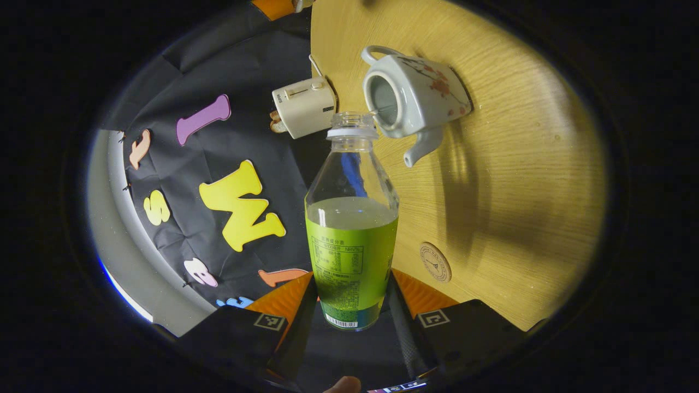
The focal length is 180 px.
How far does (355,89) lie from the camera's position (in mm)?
282

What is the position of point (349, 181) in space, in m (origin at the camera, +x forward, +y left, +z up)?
(0.090, 0.000, 0.011)

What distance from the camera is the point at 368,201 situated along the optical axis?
8.9 centimetres

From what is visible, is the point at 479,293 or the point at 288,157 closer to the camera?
the point at 479,293

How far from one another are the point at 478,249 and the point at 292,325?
8.37 inches

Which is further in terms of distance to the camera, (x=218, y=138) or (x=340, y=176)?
(x=218, y=138)

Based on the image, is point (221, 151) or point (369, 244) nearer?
point (369, 244)

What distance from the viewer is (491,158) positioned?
11.5cm

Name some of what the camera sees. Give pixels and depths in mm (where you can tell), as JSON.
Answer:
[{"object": "uncapped water bottle", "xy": [351, 229]}, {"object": "round coaster", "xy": [435, 262], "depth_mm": 280}, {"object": "white floral teapot", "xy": [411, 98]}, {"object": "wooden tabletop", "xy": [519, 180]}]

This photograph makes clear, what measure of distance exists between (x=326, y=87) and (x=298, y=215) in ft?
1.610

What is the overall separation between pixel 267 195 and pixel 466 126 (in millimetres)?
634

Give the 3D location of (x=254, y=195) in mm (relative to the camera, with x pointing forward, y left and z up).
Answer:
(591, 358, 22)

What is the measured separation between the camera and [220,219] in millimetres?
592

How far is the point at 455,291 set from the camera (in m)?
0.228

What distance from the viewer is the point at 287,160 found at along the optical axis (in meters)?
0.591

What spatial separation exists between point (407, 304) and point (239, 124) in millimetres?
755

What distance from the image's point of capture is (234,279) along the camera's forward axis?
25.56 inches

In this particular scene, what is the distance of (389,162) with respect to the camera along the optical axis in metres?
0.322
